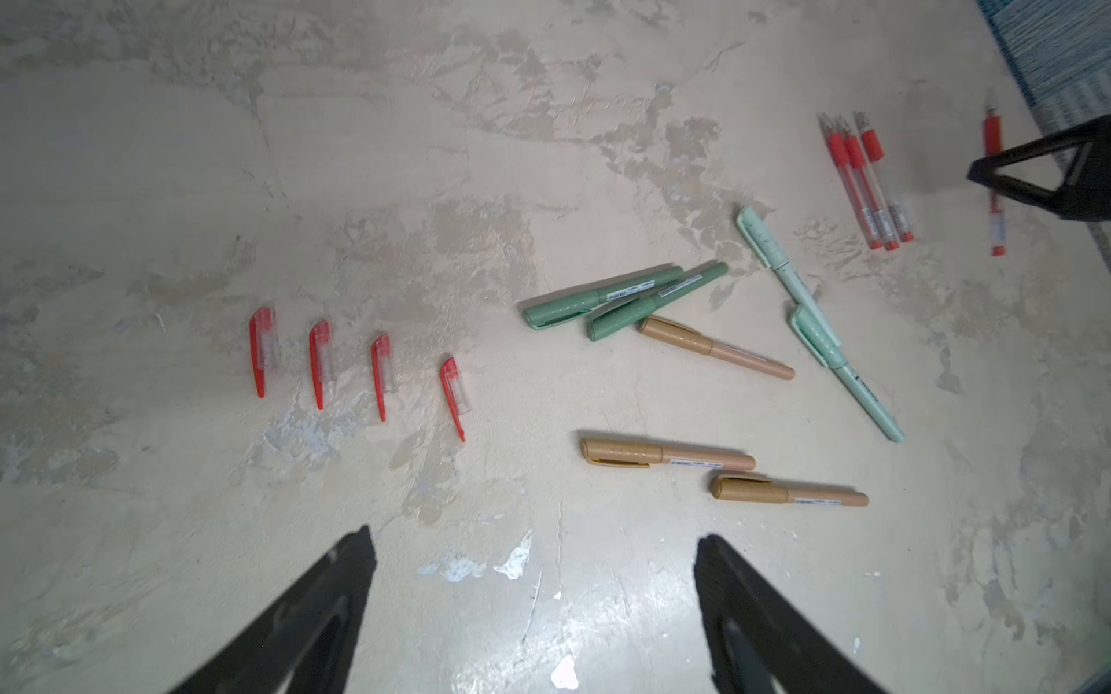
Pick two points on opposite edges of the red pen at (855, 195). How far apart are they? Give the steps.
Real size ≈ 14.1 cm
Endpoints: (824, 114), (876, 249)
Size in pixels = √((876 - 824)² + (249 - 114)²) = 145 px
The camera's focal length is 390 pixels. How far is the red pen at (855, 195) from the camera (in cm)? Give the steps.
Distance = focal length · real size / size in pixels = 390 · 14.1 / 145 = 37.9 cm
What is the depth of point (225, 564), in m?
0.219
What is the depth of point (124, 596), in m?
0.207
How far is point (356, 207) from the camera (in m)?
0.276
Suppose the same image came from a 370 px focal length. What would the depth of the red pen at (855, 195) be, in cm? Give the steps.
Distance = focal length · real size / size in pixels = 370 · 14.1 / 145 = 36.0 cm
